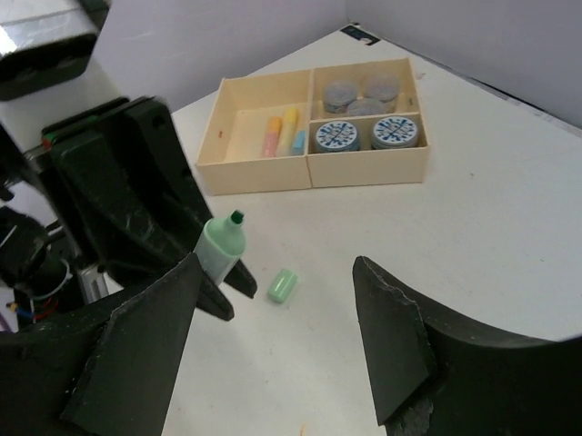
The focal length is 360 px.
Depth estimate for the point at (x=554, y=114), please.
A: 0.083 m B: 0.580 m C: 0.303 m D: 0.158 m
B
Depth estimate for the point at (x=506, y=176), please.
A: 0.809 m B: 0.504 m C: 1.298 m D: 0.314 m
B
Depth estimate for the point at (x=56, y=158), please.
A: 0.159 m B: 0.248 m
A
